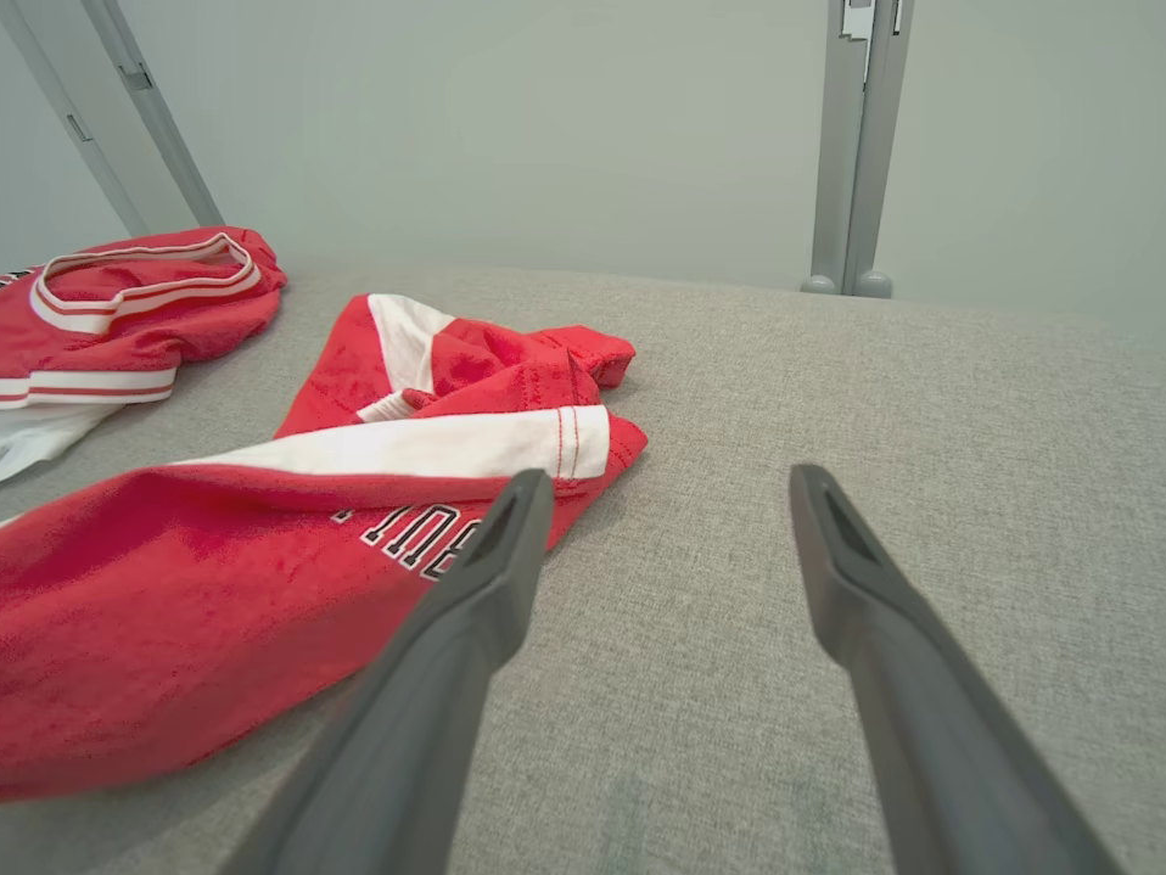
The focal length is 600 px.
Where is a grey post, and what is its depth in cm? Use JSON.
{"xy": [870, 147], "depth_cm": 56.1}
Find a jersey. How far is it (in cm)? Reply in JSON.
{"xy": [76, 317], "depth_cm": 31.5}
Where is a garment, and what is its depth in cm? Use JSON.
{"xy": [172, 585], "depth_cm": 14.8}
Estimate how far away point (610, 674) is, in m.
0.18
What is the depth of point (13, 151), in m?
0.68
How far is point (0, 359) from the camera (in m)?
0.30
